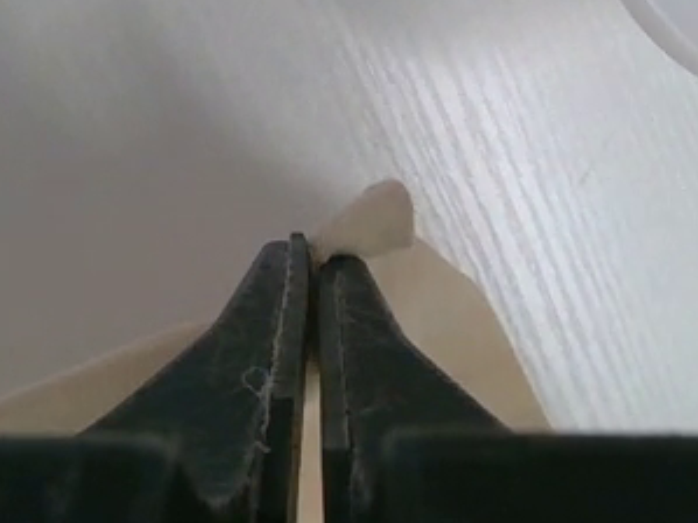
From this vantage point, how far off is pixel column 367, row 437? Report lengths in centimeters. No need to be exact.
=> Pixel column 367, row 437 sits about 8 cm away.
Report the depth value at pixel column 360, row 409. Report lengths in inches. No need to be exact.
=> The depth is 3 in.
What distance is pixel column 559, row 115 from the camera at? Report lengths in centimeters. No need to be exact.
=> That's 26 cm.
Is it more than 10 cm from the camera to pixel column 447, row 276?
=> yes
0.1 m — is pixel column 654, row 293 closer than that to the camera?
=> no
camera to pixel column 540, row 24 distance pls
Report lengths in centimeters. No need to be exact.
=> That's 25 cm.
